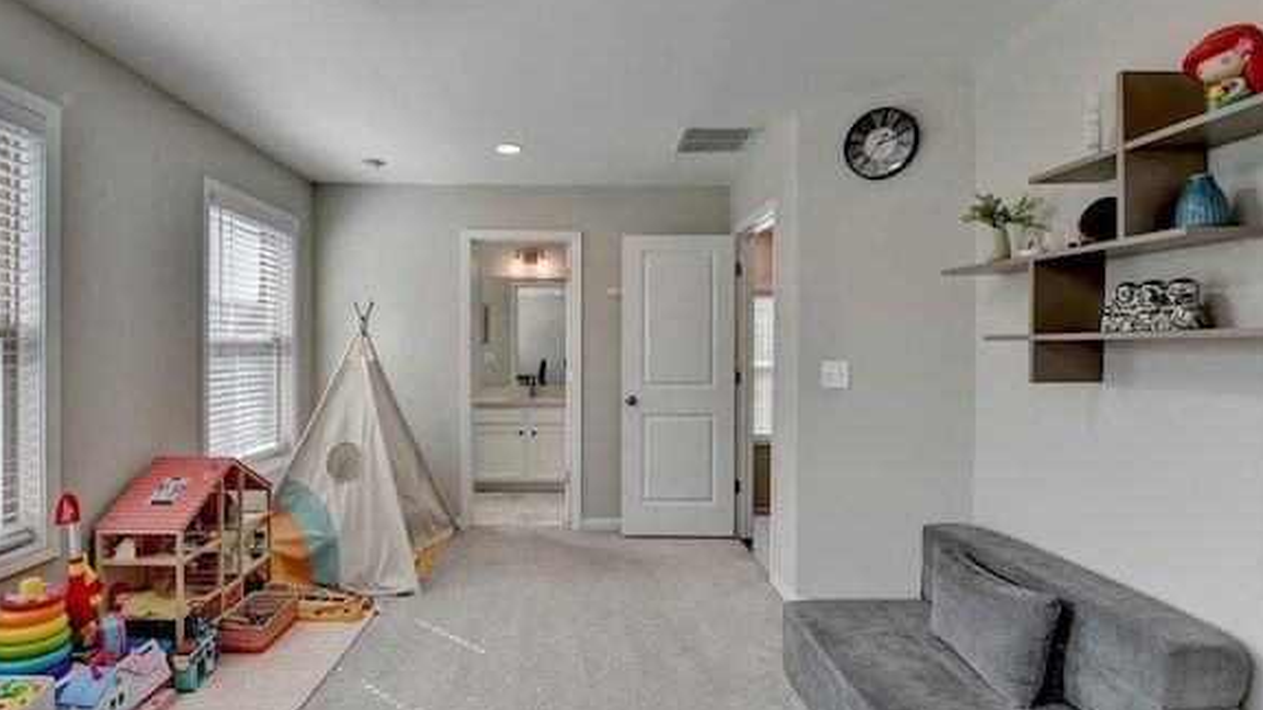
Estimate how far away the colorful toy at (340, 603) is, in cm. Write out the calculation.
Endpoints: (297, 605), (374, 606)
Actual size ≈ 37.7 cm
Size in the image = √((374 − 297)² + (606 − 605)²) = 77 px
Focal length ≈ 640 px
Depth = focal length × actual size ÷ size in the image = 640 × 37.7 ÷ 77 = 313.4 cm
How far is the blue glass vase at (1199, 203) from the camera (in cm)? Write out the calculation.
Endpoints: (1173, 213), (1232, 213)
Actual size ≈ 14.7 cm
Size in the image = 1232 − 1173 = 59 px
Depth = focal length × actual size ÷ size in the image = 640 × 14.7 ÷ 59 = 159.5 cm
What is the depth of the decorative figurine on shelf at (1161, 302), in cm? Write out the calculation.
Endpoints: (1102, 310), (1207, 305)
Actual size ≈ 28.9 cm
Size in the image = √((1207 − 1102)² + (310 − 305)²) = 105 px
Depth = focal length × actual size ÷ size in the image = 640 × 28.9 ÷ 105 = 176.2 cm
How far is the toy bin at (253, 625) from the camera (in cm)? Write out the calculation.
Endpoints: (219, 619), (296, 619)
Actual size ≈ 34.8 cm
Size in the image = 296 − 219 = 77 px
Depth = focal length × actual size ÷ size in the image = 640 × 34.8 ÷ 77 = 289.2 cm
